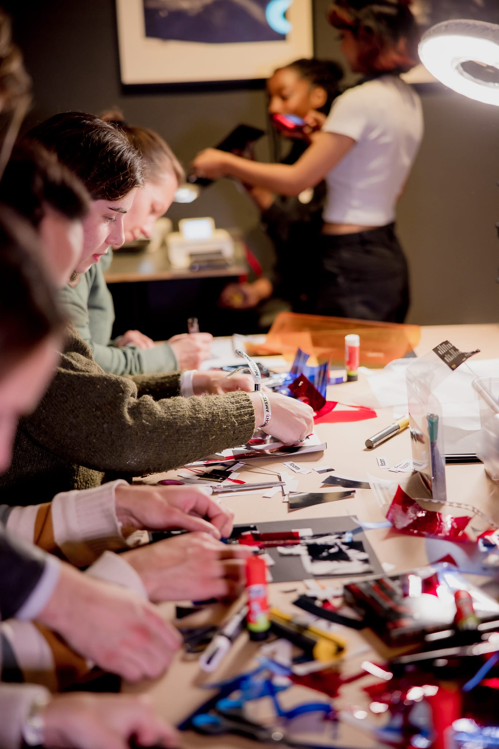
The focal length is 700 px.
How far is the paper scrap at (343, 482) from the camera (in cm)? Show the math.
Opposite edges: (322, 480), (370, 487)
Physical size ~ 8.3 cm
Size in pixels = sqrt((370 - 322)**2 + (487 - 480)**2) = 49 px
Distance from the camera = focal length * physical size / size in pixels = 700 * 8.3 / 49 = 118.6 cm
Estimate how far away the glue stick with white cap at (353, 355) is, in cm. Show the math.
Opposite edges: (352, 334), (352, 381)
Physical size ~ 11.9 cm
Size in pixels = 381 - 334 = 47 px
Distance from the camera = focal length * physical size / size in pixels = 700 * 11.9 / 47 = 177.2 cm
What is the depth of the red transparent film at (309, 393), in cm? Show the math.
Opposite edges: (293, 380), (320, 409)
Physical size ~ 8.8 cm
Size in pixels = sqrt((320 - 293)**2 + (409 - 380)**2) = 40 px
Distance from the camera = focal length * physical size / size in pixels = 700 * 8.8 / 40 = 154.0 cm
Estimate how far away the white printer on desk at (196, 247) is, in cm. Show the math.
Opposite edges: (166, 244), (234, 244)
Physical size ~ 31.0 cm
Size in pixels = 234 - 166 = 68 px
Distance from the camera = focal length * physical size / size in pixels = 700 * 31.0 / 68 = 319.1 cm
